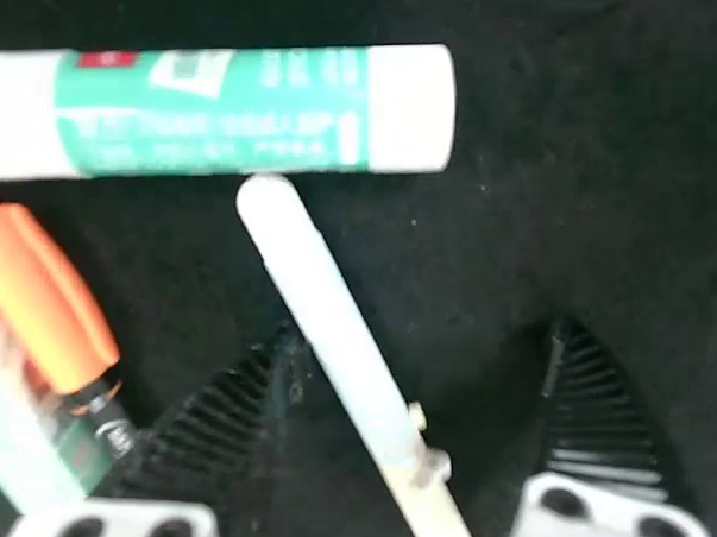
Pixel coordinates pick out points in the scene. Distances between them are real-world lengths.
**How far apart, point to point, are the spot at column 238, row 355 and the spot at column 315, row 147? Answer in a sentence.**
The spot at column 238, row 355 and the spot at column 315, row 147 are 0.057 meters apart.

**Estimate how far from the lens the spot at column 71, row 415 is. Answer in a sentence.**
The range from the camera to the spot at column 71, row 415 is 0.117 meters.

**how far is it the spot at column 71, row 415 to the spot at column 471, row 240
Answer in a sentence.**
The segment joining the spot at column 71, row 415 and the spot at column 471, row 240 has a length of 0.093 meters.

